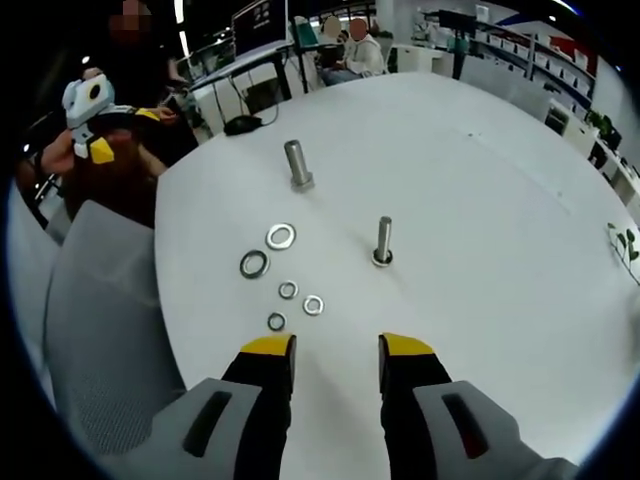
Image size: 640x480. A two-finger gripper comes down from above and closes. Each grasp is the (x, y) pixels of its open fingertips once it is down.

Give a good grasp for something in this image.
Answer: [[364, 241], [400, 244]]

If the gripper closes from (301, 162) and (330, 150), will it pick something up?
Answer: No

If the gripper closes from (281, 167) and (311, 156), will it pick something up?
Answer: Yes

